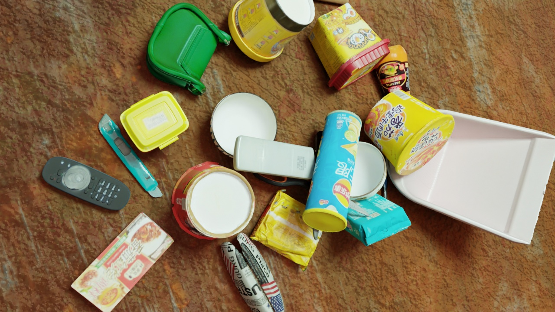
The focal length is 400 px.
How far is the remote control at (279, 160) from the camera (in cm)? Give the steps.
Opposite edges: (234, 152), (314, 163)
Real size parallel to the image plane ≈ 13.8 cm
Size in the image = √((314 - 234)² + (163 - 152)²) = 81 px
Depth = focal length · real size / size in the image = 400 · 13.8 / 81 = 68.1 cm
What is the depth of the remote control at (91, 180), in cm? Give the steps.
Opposite edges: (45, 165), (128, 202)
Real size parallel to the image plane ≈ 14.6 cm
Size in the image = √((128 - 45)² + (202 - 165)²) = 91 px
Depth = focal length · real size / size in the image = 400 · 14.6 / 91 = 64.2 cm
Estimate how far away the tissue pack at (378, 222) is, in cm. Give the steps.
Opposite edges: (346, 231), (402, 207)
Real size parallel to the image plane ≈ 11.1 cm
Size in the image = √((402 - 346)² + (231 - 207)²) = 61 px
Depth = focal length · real size / size in the image = 400 · 11.1 / 61 = 72.8 cm
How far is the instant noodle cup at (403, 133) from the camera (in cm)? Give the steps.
Opposite edges: (393, 167), (452, 116)
Real size parallel to the image plane ≈ 14.5 cm
Size in the image = √((452 - 393)² + (167 - 116)²) = 78 px
Depth = focal length · real size / size in the image = 400 · 14.5 / 78 = 74.4 cm
